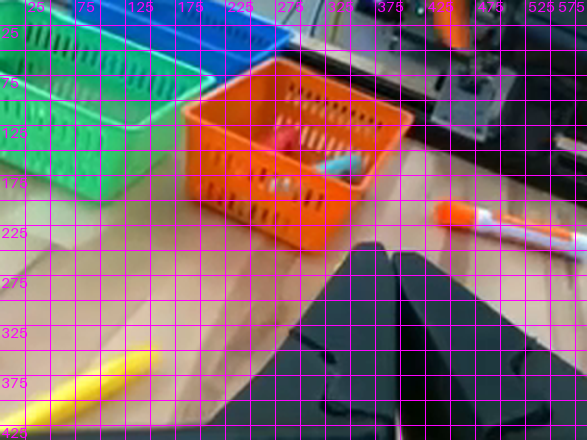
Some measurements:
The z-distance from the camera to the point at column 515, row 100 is 605 millimeters.
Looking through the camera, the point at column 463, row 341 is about 76 millimeters away.
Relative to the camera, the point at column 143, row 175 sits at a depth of 445 millimeters.
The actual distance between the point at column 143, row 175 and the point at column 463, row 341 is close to 387 millimeters.
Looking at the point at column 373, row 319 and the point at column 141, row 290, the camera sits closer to the point at column 373, row 319.
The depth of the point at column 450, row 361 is 72 millimeters.
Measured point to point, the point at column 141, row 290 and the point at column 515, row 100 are 383 millimeters apart.
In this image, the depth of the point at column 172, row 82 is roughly 467 millimeters.
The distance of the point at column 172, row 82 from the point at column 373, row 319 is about 408 millimeters.
